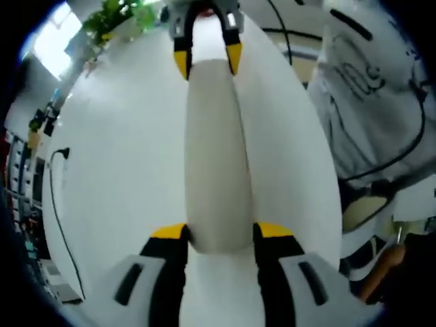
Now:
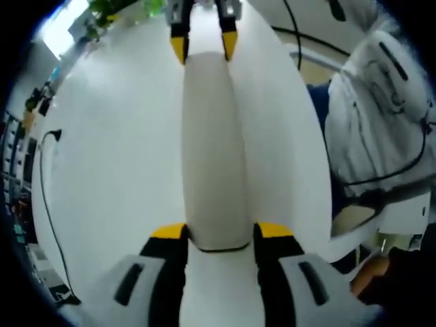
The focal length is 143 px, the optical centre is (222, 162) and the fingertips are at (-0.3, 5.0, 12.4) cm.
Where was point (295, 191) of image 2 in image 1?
[301, 190]
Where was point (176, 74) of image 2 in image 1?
[179, 87]
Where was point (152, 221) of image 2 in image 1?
[155, 224]
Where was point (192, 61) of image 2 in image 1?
[194, 73]
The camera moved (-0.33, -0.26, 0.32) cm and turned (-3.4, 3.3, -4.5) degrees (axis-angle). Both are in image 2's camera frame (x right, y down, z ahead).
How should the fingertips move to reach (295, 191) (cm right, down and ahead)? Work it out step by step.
Same point in image 1: (301, 190)
Lens distortion: too large to triangulate
Estimated depth ≈ 13.9 cm
Right of the camera ≈ 8.0 cm
Down from the camera ≈ 3.2 cm
From the fingertips = (right, down, depth) − fingertips = (8.0, 3.2, 13.9) − (-0.3, 5.0, 12.4) = (8.3, -1.8, 1.5) cm
Between the fingers? no
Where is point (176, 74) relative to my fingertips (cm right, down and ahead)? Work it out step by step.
Same point in image 1: (179, 87)
Lens distortion: too large to triangulate
Estimated depth ≈ 18.8 cm
Right of the camera ≈ -7.3 cm
Down from the camera ≈ -13.9 cm
From the fingertips = (right, down, depth) − fingertips = (-7.3, -13.9, 18.8) − (-0.3, 5.0, 12.4) = (-7.0, -18.9, 6.4) cm
Between the fingers? no
